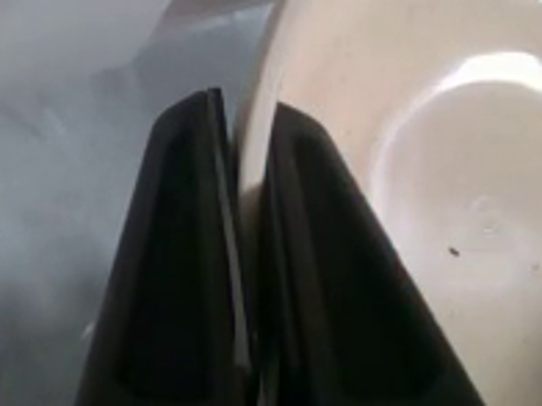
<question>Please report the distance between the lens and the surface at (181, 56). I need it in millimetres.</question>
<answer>The camera is 765 mm from the surface at (181, 56).</answer>
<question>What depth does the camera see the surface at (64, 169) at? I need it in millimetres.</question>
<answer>723 mm or so.</answer>
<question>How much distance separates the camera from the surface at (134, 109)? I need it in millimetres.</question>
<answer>The surface at (134, 109) sits about 747 mm away.</answer>
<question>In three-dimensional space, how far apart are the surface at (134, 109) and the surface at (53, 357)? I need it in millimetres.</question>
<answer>approx 215 mm</answer>
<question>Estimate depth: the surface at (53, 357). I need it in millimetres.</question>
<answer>Around 710 mm.</answer>
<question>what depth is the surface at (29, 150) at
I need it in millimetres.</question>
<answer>It's about 713 mm away.</answer>
